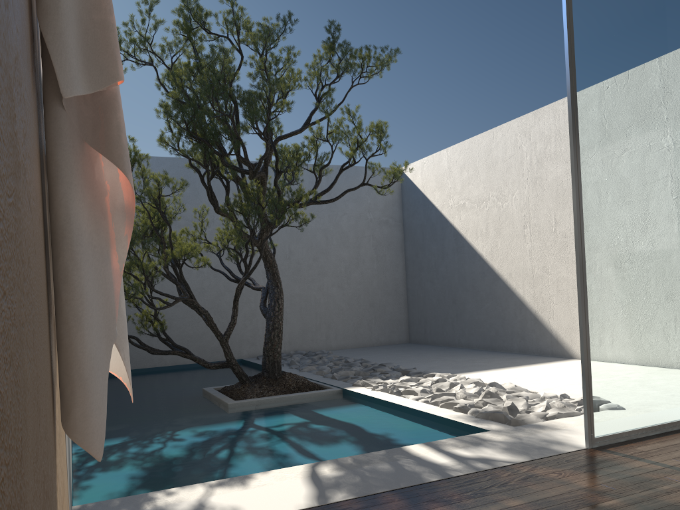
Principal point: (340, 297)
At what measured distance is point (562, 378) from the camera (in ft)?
16.4

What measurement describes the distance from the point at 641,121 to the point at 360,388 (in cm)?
294

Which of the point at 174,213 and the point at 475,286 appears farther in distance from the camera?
the point at 475,286

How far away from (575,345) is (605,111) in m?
3.75

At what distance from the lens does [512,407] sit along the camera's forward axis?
3.71 meters

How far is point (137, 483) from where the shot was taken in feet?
9.32

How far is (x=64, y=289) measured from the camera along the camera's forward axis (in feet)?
3.53

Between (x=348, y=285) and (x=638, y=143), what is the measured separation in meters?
5.99

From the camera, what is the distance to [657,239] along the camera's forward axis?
121 inches

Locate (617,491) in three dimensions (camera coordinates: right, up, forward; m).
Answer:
(1.05, -0.74, 2.23)

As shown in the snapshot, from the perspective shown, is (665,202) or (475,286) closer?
(665,202)

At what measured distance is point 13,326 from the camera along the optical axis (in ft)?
1.39

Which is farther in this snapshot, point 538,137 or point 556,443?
point 538,137

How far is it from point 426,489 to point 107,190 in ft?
5.65

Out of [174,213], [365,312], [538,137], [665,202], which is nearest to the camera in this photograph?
[665,202]

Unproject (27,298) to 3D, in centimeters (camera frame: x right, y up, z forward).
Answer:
(-31, 0, 58)

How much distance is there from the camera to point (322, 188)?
342 inches

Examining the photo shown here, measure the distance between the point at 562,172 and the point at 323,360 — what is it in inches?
136

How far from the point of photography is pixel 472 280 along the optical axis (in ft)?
25.4

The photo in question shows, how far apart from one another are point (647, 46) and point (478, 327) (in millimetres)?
4893

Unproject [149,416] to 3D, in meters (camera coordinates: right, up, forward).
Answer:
(-1.46, -0.92, 4.52)

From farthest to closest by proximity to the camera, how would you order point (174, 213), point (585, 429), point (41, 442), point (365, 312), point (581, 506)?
point (365, 312)
point (174, 213)
point (585, 429)
point (581, 506)
point (41, 442)

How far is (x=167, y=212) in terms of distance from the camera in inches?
212
